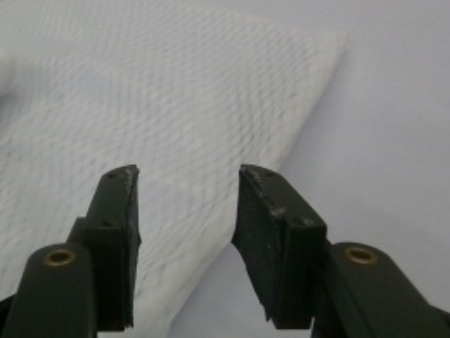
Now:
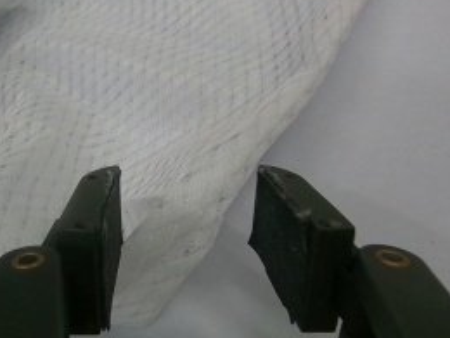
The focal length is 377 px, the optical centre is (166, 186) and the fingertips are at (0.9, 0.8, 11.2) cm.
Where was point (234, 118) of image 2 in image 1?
[206, 211]
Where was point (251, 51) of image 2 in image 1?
[211, 153]
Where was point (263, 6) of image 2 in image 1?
[224, 109]
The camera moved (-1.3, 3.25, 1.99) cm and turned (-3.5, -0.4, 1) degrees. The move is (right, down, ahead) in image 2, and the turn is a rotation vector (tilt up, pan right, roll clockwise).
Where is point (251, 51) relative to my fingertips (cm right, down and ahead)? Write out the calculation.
Match in image 1: (211, 153)
Lens distortion: small
Without the rotation = (211, 153) rotated by (3.5, 0.4, -1) degrees = (213, 129)
Shift in y = 129 - 51 = 78 px
Pixels from centre = 129 - 186 = -57 px
Depth = (focal length * move down - pixels from centre * move ahead) / shift = (377 * 3.25 - (-57) * 1.99) / 78 = (1225.25 - (-113.43)) / 78 = 1338.68 / 78 = 17.2 cm
Right of the camera = (x - centre x) * depth / focal length = (251 - 166) * 17.2 / 377 = 3.9 cm
Down from the camera = (y - centre y) * depth / focal length = (51 - 186) * 17.2 / 377 = -6.2 cm
From the fingertips = (right, down, depth) - fingertips = (3.9, -6.2, 17.2) - (0.9, 0.8, 11.2) = (3.0, -7.0, 6.0) cm
Would closing now pinch that exact spot? no
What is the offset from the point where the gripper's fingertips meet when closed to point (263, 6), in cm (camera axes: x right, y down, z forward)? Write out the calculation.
Match in image 1: (224, 109)
Lens distortion: small
Without the rotation = (224, 109) rotated by (3.5, 0.4, -1) degrees = (226, 84)
Shift in y = 84 - 6 = 78 px
Pixels from centre = 84 - 186 = -102 px
Depth = (focal length * move down - pixels from centre * move ahead) / shift = (377 * 3.25 - (-102) * 1.99) / 78 = (1225.25 - (-202.98)) / 78 = 1428.23 / 78 = 18.3 cm
Right of the camera = (x - centre x) * depth / focal length = (263 - 166) * 18.3 / 377 = 4.7 cm
Down from the camera = (y - centre y) * depth / focal length = (6 - 186) * 18.3 / 377 = -8.7 cm
From the fingertips = (right, down, depth) - fingertips = (4.7, -8.7, 18.3) - (0.9, 0.8, 11.2) = (3.8, -9.5, 7.1) cm
Would closing now pinch that exact spot? no
